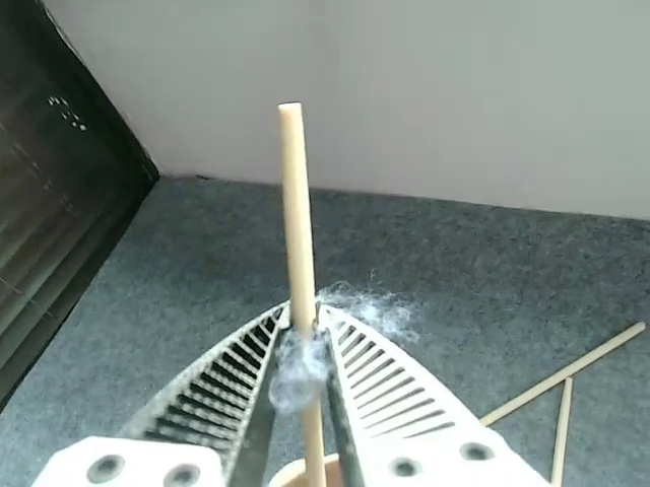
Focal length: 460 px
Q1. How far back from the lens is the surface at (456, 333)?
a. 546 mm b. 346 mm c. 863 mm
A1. b

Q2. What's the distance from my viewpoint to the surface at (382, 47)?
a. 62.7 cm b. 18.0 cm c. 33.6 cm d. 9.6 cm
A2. c

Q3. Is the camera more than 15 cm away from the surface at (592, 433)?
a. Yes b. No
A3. a

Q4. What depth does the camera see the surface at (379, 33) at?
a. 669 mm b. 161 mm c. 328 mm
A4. c

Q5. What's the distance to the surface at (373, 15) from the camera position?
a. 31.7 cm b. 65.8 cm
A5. a

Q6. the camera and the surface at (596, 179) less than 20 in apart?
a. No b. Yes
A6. b

